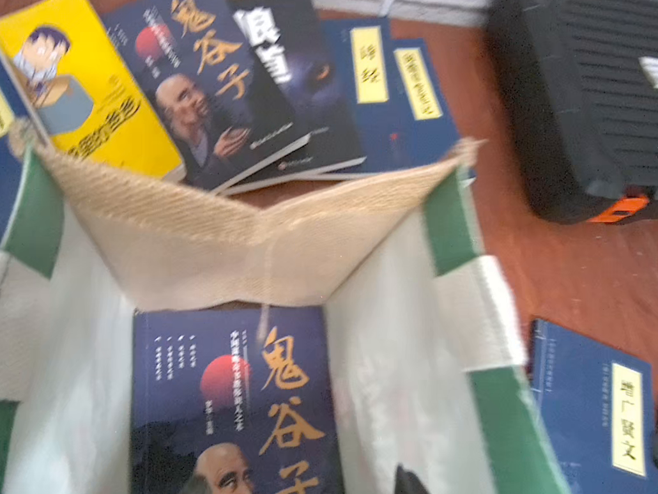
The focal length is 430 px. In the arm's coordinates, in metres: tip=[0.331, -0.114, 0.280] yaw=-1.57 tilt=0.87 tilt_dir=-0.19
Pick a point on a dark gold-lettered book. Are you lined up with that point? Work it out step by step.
Dark gold-lettered book: at (232, 446)
Going straight down, the gripper lands at: (235, 443)
Offset right in the picture ≈ -0.002 m
Offset up in the picture ≈ -0.002 m
Picture right, in the arm's axes = (cos(yaw), sin(yaw)) = (cos(-1.57), sin(-1.57)) = (0.001, -1.000)
Picture up, in the arm's axes = (-sin(yaw), cos(yaw)) = (1.000, 0.001)
Move = offset right × picture right + offset up × picture up = -0.002 × (0.001, -1.000) + (-0.002) × (1.000, 0.001) = (-0.002, 0.002) m
Goal = tip + move = (0.331, -0.114) + (-0.002, 0.002) = (0.329, -0.112) m
Length of the move = √((-0.002)² + 0.002²) = 0.003 m
Lined up (within 0.02 m)? 0.003 < 0.02, so yes
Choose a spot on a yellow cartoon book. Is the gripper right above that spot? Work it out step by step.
Yellow cartoon book: at (81, 87)
Going straight down, the gripper lands at: (235, 443)
Offset right in the picture ≈ -0.152 m
Offset up in the picture ≈ 0.273 m
Picture right, in the arm's axes = (cos(yaw), sin(yaw)) = (cos(-1.57), sin(-1.57)) = (0.001, -1.000)
Picture up, in the arm's axes = (-sin(yaw), cos(yaw)) = (1.000, 0.001)
Move = offset right × picture right + offset up × picture up = -0.152 × (0.001, -1.000) + 0.273 × (1.000, 0.001) = (0.273, 0.152) m
Goal = tip + move = (0.331, -0.114) + (0.273, 0.152) = (0.604, 0.038) m
Length of the move = √(0.273² + 0.152²) = 0.312 m
Lined up (within 0.02 m)? 0.312 ≥ 0.02, so no
